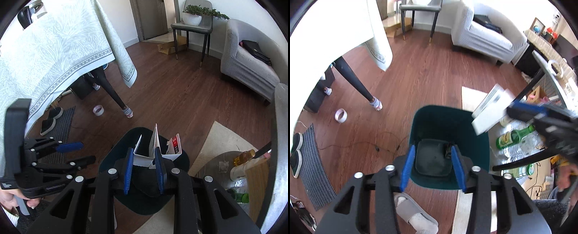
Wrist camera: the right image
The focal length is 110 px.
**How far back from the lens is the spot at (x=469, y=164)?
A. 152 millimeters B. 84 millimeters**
B

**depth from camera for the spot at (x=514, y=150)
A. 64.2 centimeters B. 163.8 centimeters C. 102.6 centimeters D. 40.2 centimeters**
D

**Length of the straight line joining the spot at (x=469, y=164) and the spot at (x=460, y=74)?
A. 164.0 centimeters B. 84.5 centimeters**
B

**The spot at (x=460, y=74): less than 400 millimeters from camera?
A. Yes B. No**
B

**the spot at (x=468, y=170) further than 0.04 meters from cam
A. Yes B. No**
A

